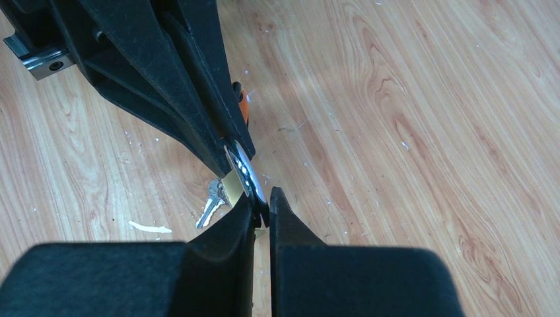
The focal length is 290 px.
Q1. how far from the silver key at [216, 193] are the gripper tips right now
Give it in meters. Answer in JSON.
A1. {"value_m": 0.098}

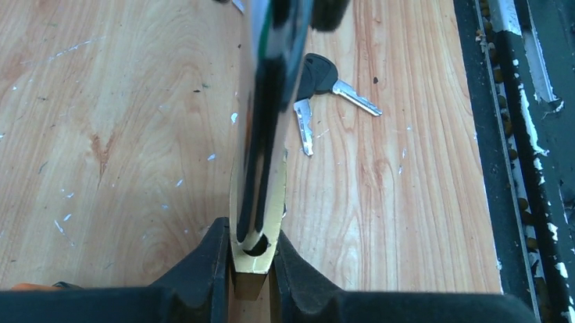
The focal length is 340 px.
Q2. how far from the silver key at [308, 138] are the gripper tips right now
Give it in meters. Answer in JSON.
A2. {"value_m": 0.063}

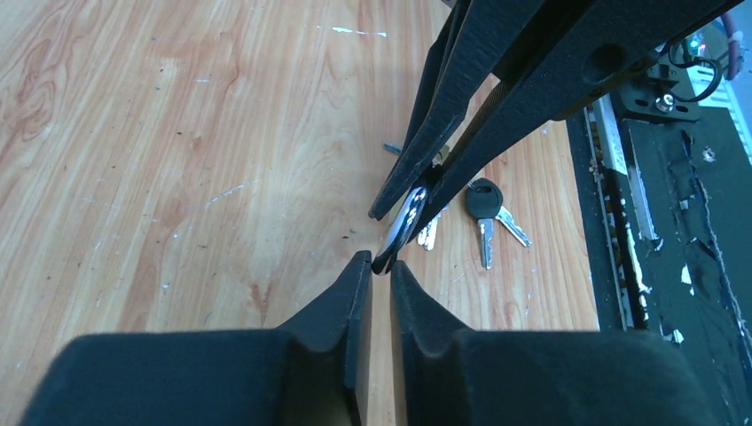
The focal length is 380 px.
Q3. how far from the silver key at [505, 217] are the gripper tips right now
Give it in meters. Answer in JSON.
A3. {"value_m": 0.129}

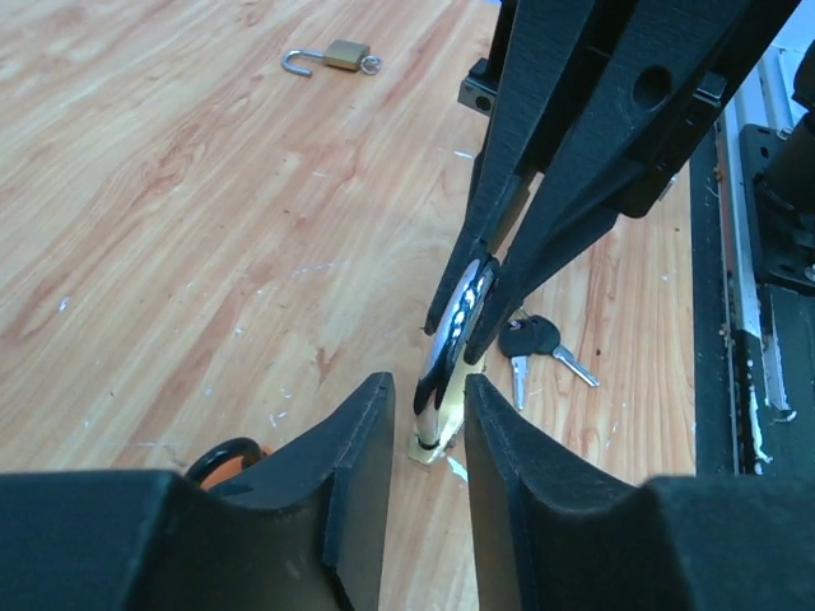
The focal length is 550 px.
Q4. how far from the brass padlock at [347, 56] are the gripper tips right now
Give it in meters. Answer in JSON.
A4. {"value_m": 0.422}

